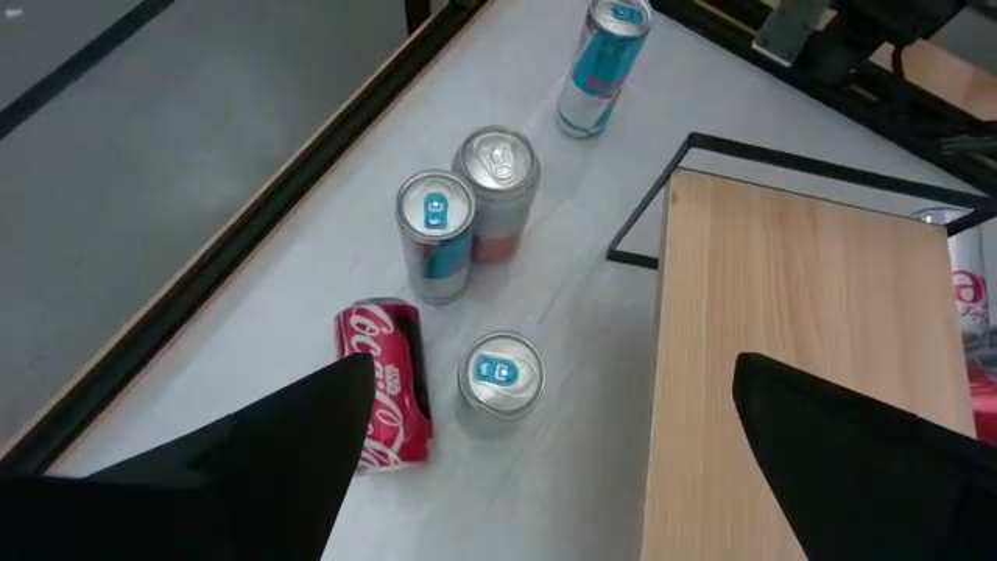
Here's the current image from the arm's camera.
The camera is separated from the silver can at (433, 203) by 325 mm.
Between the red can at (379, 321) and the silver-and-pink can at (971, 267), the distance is 505 mm.
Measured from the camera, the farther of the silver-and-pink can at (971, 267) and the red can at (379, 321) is the silver-and-pink can.
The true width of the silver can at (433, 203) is 45 mm.
